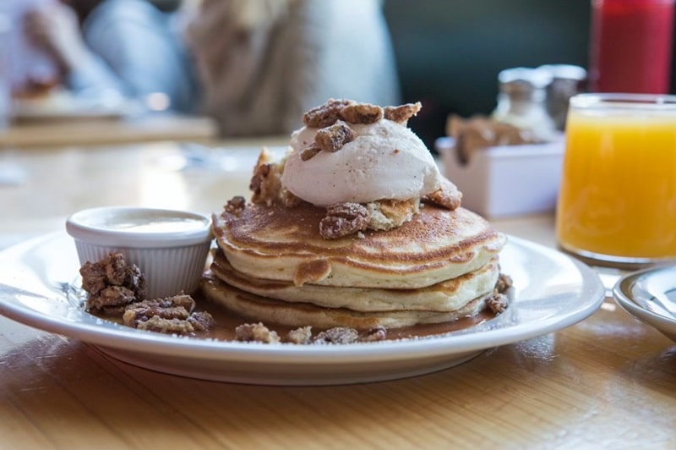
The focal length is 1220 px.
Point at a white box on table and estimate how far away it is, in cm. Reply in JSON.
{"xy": [506, 177], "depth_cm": 87.7}
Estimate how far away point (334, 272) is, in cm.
52.7
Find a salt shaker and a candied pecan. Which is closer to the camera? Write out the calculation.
Salt shaker: pixel (525, 101), depth ~ 93.0 cm
Candied pecan: pixel (167, 302), depth ~ 54.9 cm
Compare the depths: 54.9 < 93.0
Answer: candied pecan
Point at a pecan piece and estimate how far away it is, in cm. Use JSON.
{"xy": [325, 113], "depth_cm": 57.9}
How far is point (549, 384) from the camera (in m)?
0.507
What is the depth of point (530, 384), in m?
0.506
